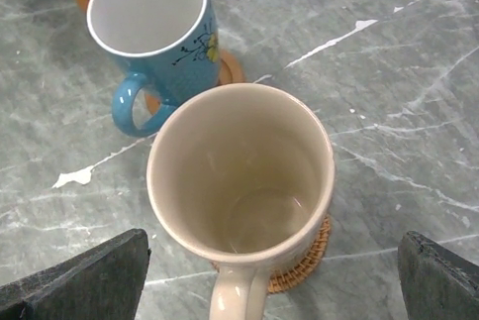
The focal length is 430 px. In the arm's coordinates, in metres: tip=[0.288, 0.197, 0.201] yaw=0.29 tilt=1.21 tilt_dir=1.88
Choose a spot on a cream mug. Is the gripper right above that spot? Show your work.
Cream mug: at (241, 169)
Going straight down, the gripper lands at: (282, 266)
Gap right in the picture ≈ -0.033 m
Gap up in the picture ≈ 0.076 m
Picture right, in the arm's axes = (cos(yaw), sin(yaw)) = (cos(0.29), sin(0.29)) = (0.958, 0.286)
Picture up, in the arm's axes = (-sin(yaw), cos(yaw)) = (-0.286, 0.958)
Move = gap right × picture right + gap up × picture up = -0.033 × (0.958, 0.286) + 0.076 × (-0.286, 0.958) = (-0.053, 0.063) m
Target = tip + move = (0.288, 0.197) + (-0.053, 0.063) = (0.235, 0.260) m
Distance to move = √((-0.053)² + 0.063²) = 0.082 m
Lined up (within 0.02 m)? 0.082 ≥ 0.02, so no
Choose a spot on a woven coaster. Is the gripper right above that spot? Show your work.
Woven coaster: at (285, 280)
Going straight down, the gripper lands at: (282, 266)
Gap right in the picture ≈ -0.006 m
Gap up in the picture ≈ 0.010 m (measured parallel to the ground, though from here the point appears below the landing spot)
Picture right, in the arm's axes = (cos(yaw), sin(yaw)) = (cos(0.29), sin(0.29)) = (0.958, 0.286)
Picture up, in the arm's axes = (-sin(yaw), cos(yaw)) = (-0.286, 0.958)
Move = gap right × picture right + gap up × picture up = -0.006 × (0.958, 0.286) + 0.010 × (-0.286, 0.958) = (-0.009, 0.008) m
Target = tip + move = (0.288, 0.197) + (-0.009, 0.008) = (0.279, 0.205) m
Distance to move = √((-0.009)² + 0.008²) = 0.012 m
Lined up (within 0.02 m)? 0.012 < 0.02, so yes
